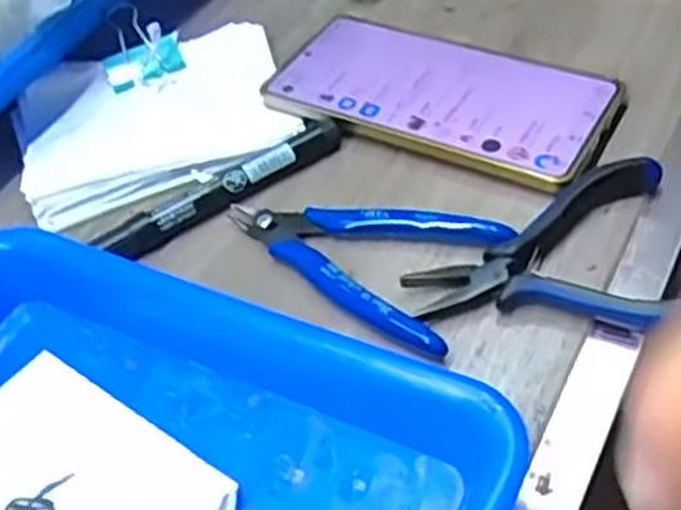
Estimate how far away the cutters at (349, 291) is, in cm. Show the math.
Edges: (228, 215), (445, 341)
Physical span across the view: about 10.6 cm
Apparent span = sqrt((445 - 228)^2 + (341 - 215)^2) = 251 px
Focal length: about 860 px
Depth = focal length * physical span / apparent span = 860 * 10.6 / 251 = 36.3 cm
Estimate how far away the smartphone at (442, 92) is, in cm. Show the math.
Edges: (285, 62), (599, 141)
Physical span across the view: about 15.6 cm
Apparent span = sqrt((599 - 285)^2 + (141 - 62)^2) = 324 px
Depth = focal length * physical span / apparent span = 860 * 15.6 / 324 = 41.4 cm
